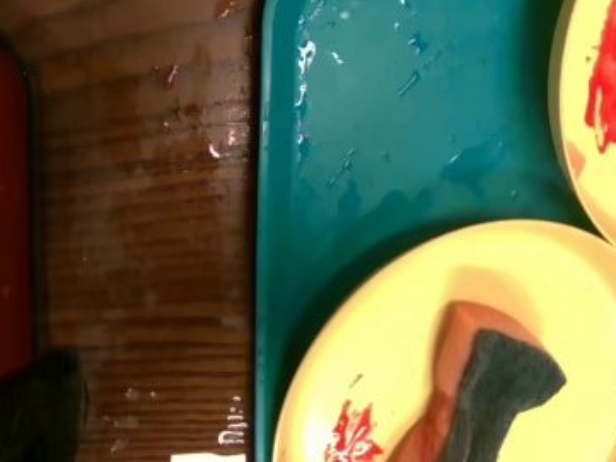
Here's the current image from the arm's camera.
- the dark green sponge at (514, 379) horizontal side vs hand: right
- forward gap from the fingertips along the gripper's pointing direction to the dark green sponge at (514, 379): 90 millimetres
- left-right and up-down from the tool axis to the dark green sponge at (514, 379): 63 millimetres right; 92 millimetres down
